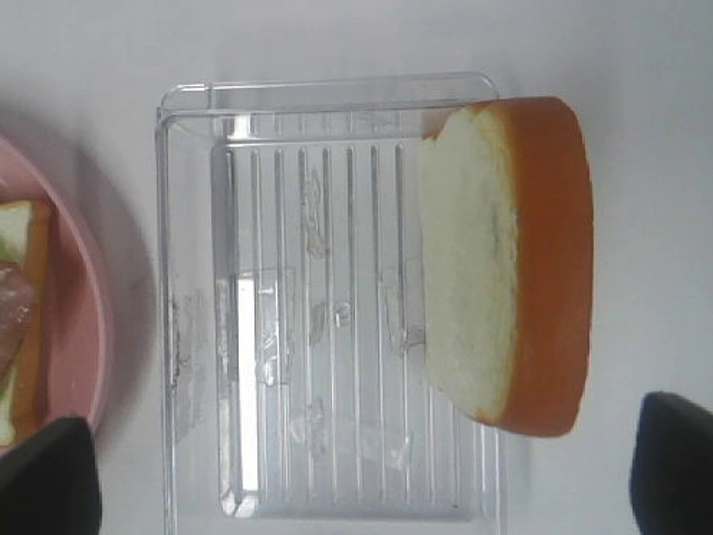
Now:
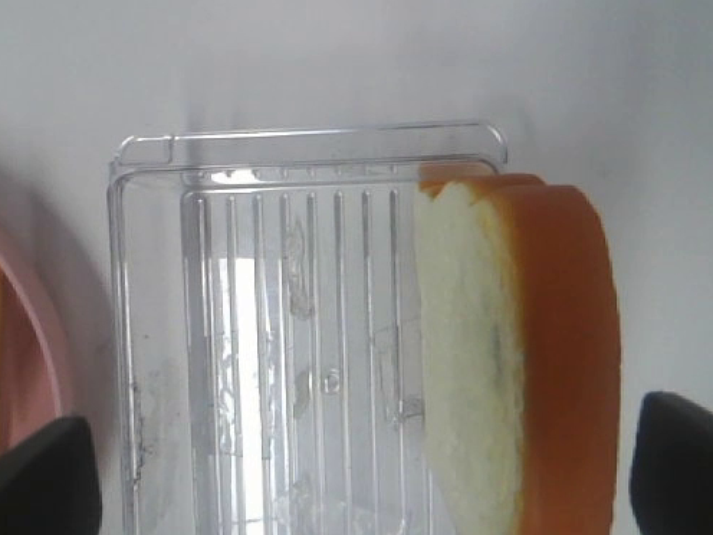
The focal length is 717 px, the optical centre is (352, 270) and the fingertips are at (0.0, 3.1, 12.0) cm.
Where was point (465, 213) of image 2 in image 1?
[465, 130]
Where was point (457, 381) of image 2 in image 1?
[459, 275]
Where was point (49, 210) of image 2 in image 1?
[94, 164]
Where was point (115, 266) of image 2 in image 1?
[160, 199]
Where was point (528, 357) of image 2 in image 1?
[521, 214]
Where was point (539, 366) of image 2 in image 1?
[530, 222]
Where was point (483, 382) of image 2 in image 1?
[482, 258]
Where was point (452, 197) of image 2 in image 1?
[453, 124]
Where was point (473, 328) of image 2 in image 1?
[473, 220]
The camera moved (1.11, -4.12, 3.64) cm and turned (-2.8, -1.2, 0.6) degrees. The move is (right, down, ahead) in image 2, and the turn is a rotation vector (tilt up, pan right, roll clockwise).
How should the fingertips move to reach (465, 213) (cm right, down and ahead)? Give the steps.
In image 1: (465, 130)
Lens distortion: small
With the camera's turn undone = (465, 130) rotated by (2.8, 1.2, -0.6) degrees = (480, 91)
Parallax in y = 91 - 213 = -122 px
Pixels from centre = 91 - 270 = -179 px
Depth = (focal length * move down - pixels from centre * move ahead) / parallax = (717 * (-4.12) - (-179) * 3.64) / (-122) = (-2954.04 - (-651.56)) / (-122) = -2302.48 / (-122) = 18.9 cm
Right of the camera = (x - centre x) * depth / focal length = (465 - 352) * 18.9 / 717 = 3.0 cm
Down from the camera = (y - centre y) * depth / focal length = (213 - 270) * 18.9 / 717 = -1.5 cm
Offset = (right, down, depth) - fingertips = (3.0, -1.5, 18.9) - (0.0, 3.1, 12.0) = (3.0, -4.6, 6.9) cm
Is that point where the fingertips would close? no
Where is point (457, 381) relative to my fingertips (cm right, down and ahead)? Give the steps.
In image 1: (459, 275)
Lens distortion: small
With the camera's turn undone = (459, 275) rotated by (2.8, 1.2, -0.6) degrees = (474, 239)
Parallax in y = 239 - 381 = -142 px
Pixels from centre = 239 - 270 = -31 px
Depth = (focal length * move down - pixels from centre * move ahead) / parallax = (717 * (-4.12) - (-31) * 3.64) / (-142) = (-2954.04 - (-112.84)) / (-142) = -2841.2 / (-142) = 20.0 cm
Right of the camera = (x - centre x) * depth / focal length = (457 - 352) * 20.0 / 717 = 2.9 cm
Down from the camera = (y - centre y) * depth / focal length = (381 - 270) * 20.0 / 717 = 3.1 cm
Offset = (right, down, depth) - fingertips = (2.9, 3.1, 20.0) - (0.0, 3.1, 12.0) = (2.9, 0.0, 8.0) cm
Is that point where the fingertips would close? no
